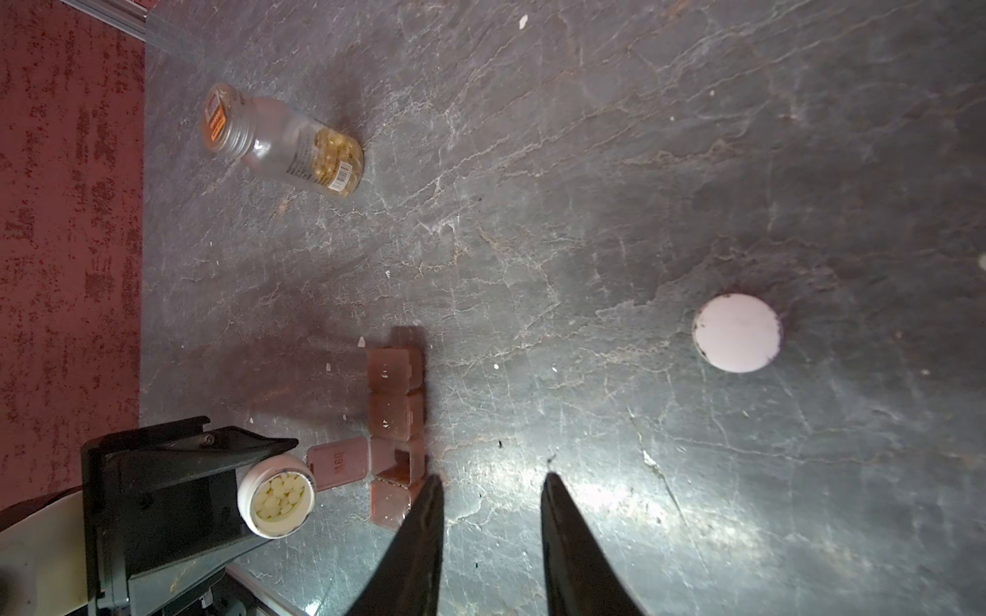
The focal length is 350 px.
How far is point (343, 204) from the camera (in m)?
0.30
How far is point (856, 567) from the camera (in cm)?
13.7
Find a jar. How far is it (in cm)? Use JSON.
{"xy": [292, 150], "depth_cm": 23.9}
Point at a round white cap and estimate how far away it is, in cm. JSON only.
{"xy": [737, 330], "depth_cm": 14.9}
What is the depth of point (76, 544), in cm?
17.7
